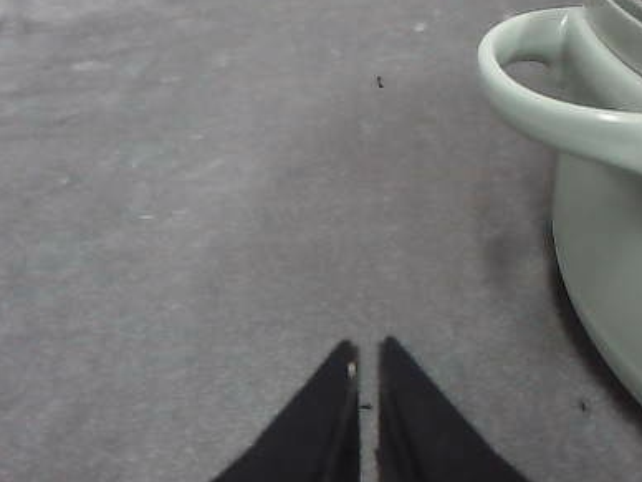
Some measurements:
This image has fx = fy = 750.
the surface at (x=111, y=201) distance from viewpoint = 399 millimeters
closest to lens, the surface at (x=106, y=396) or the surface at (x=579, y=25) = the surface at (x=579, y=25)
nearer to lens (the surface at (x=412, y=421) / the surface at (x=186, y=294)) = the surface at (x=412, y=421)
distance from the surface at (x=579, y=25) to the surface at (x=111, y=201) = 269 millimeters
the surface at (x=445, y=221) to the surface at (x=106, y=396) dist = 162 millimeters
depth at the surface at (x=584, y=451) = 242 millimeters
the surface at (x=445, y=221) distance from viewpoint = 347 millimeters
